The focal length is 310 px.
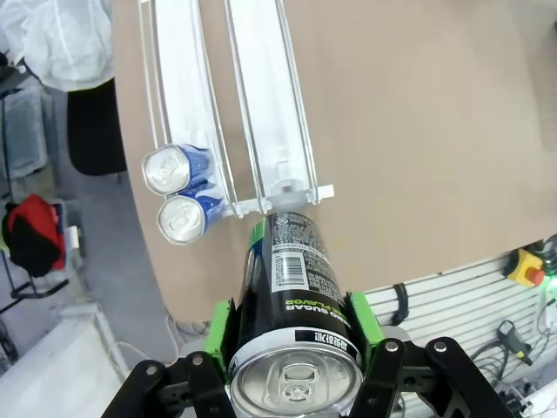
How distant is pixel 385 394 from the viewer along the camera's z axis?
7.9 centimetres

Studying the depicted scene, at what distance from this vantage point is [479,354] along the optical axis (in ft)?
2.26

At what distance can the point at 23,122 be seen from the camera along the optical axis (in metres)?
1.07

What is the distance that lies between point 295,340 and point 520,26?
0.68 m

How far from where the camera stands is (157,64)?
39.8 cm

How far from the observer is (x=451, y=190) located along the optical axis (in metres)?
0.46

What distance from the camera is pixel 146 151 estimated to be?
426mm

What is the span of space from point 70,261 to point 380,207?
1428mm

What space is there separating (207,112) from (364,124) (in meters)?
0.22

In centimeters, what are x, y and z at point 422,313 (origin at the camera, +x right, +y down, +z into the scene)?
(31.4, 20.1, 65.3)

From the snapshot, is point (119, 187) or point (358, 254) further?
point (119, 187)

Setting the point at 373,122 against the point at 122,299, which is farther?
the point at 122,299

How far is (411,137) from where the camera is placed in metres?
0.44

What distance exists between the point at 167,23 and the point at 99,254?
4.418 feet

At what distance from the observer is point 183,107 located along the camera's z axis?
16.13 inches

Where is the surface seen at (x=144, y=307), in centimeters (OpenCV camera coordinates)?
(-71.8, 42.2, 145.8)

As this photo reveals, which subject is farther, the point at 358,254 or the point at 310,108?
the point at 358,254

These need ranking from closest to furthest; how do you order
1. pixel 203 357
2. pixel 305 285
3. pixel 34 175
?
pixel 203 357 → pixel 305 285 → pixel 34 175

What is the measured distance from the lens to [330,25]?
1.300 feet

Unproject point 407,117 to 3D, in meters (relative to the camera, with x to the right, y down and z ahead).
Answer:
(0.184, -0.160, 0.430)

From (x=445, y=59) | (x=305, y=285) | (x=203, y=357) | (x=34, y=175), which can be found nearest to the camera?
(x=203, y=357)

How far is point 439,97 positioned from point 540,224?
0.33 m

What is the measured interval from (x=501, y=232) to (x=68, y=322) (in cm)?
196.5
